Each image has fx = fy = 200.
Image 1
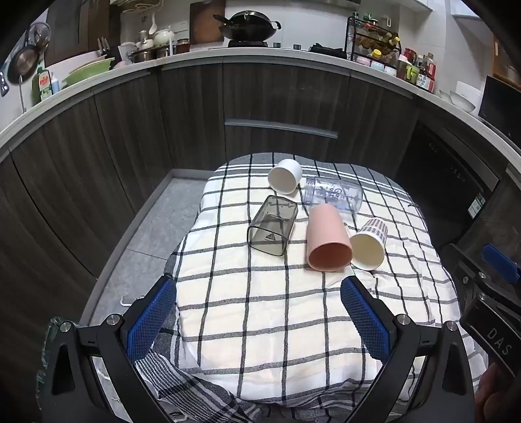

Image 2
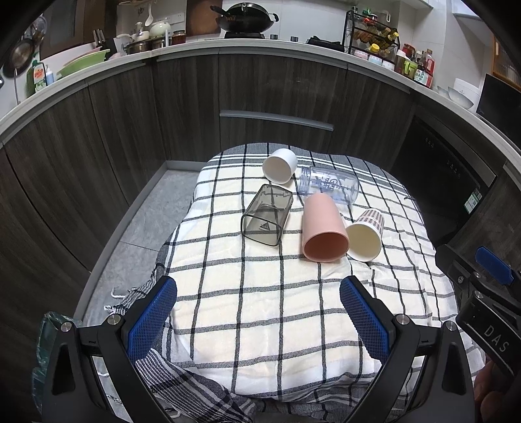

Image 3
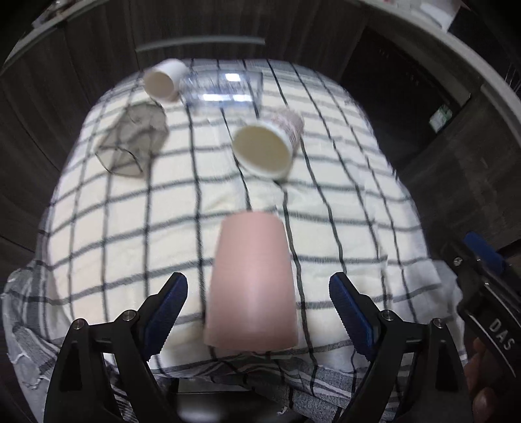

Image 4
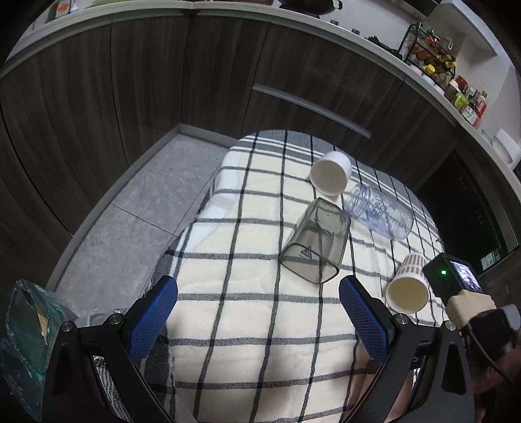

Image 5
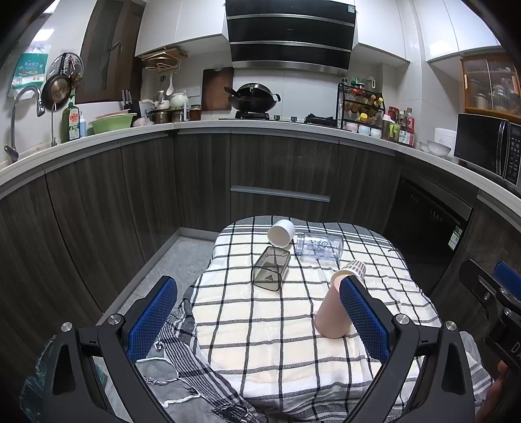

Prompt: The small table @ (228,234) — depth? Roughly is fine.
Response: 61 cm

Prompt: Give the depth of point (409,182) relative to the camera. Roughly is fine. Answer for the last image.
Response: 82 cm

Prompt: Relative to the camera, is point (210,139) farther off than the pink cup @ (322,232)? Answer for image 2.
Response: Yep

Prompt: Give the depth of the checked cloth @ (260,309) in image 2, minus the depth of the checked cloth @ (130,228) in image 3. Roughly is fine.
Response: 6 cm

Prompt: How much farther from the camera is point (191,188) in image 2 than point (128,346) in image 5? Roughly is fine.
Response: 109 cm

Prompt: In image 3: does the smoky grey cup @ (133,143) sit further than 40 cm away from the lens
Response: Nope

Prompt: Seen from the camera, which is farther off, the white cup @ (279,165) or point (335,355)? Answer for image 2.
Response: The white cup @ (279,165)

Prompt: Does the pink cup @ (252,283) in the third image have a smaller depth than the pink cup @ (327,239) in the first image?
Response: Yep

